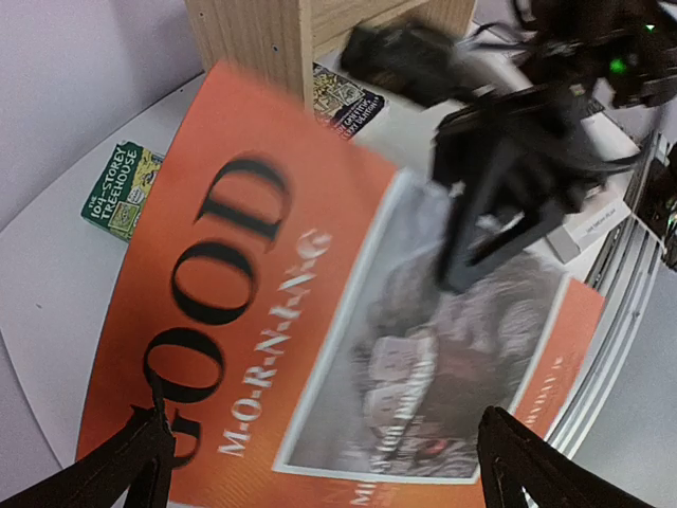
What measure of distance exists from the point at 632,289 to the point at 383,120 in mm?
470

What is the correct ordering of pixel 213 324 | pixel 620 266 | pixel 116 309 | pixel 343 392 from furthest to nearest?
pixel 620 266 → pixel 343 392 → pixel 213 324 → pixel 116 309

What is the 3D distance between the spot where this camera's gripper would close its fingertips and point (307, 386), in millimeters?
74

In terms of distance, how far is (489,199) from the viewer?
15.9cm

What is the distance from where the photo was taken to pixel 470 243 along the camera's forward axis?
0.546 feet

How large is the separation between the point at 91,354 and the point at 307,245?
1.293 feet

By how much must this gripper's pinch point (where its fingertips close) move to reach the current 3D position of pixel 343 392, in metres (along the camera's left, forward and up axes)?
(-0.007, 0.078, -0.019)

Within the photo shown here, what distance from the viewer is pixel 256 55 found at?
0.33 meters

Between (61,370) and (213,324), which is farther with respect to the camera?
(61,370)

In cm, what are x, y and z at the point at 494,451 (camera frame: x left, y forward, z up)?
(-4.6, 8.2, -5.6)

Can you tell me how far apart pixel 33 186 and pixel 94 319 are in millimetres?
298

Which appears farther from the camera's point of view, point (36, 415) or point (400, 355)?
point (36, 415)

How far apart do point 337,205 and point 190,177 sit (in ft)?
0.21

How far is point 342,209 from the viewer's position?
0.16 metres

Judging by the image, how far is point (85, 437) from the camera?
116mm

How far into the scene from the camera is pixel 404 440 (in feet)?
0.59

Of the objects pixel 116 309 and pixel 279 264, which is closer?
pixel 116 309

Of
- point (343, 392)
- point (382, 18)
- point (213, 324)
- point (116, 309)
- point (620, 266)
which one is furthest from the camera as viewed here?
point (620, 266)

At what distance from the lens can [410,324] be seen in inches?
6.88

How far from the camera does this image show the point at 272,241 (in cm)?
15.1

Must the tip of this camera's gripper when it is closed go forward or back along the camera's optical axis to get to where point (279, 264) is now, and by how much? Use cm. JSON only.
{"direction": "forward", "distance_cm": 6.0}

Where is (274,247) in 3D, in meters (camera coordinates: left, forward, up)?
(0.023, 0.152, 0.000)

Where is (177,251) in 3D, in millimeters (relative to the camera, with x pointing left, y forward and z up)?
(61, 137, -1)

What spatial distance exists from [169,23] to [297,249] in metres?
0.56

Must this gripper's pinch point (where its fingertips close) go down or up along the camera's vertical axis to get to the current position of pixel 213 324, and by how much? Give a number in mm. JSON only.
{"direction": "up", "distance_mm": 20}

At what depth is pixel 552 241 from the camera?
0.45 metres

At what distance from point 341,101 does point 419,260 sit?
417 millimetres
